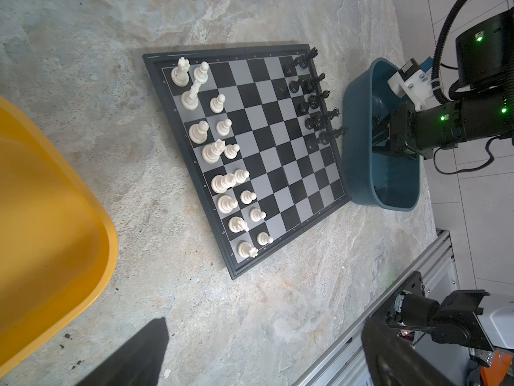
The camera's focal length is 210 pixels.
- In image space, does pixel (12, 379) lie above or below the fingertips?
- Below
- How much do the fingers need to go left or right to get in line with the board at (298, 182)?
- Right 5.4 cm
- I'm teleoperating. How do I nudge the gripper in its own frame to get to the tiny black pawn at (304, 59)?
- Right 6.7 cm, up 12.7 cm, forward 32.8 cm
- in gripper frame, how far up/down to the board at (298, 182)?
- Down 2.9 cm
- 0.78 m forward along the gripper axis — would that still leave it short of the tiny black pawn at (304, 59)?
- No
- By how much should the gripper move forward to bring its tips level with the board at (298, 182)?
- 24.2 cm
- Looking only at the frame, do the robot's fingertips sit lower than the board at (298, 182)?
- Yes
